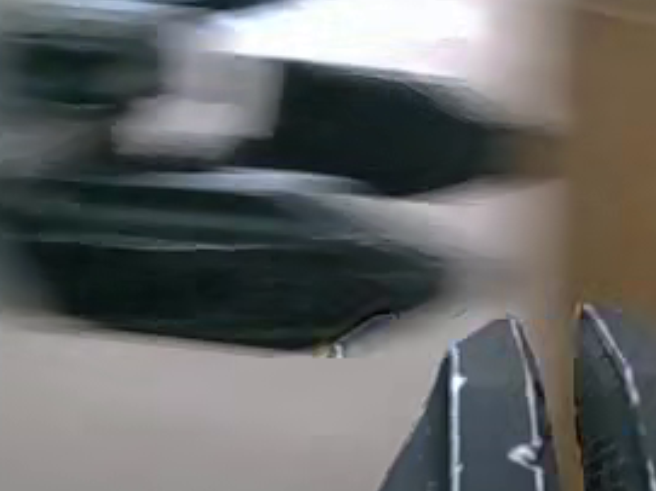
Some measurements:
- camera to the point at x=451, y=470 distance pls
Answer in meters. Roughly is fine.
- The camera is 0.07 m from the point at x=451, y=470.
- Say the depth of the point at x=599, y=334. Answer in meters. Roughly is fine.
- Close to 0.08 m.
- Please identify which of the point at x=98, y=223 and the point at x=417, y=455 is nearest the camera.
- The nearer one is the point at x=417, y=455.
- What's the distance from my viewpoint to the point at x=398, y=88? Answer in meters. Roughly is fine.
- That's 0.21 m.
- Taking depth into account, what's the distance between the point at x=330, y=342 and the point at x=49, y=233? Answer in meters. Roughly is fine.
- Just about 0.05 m.
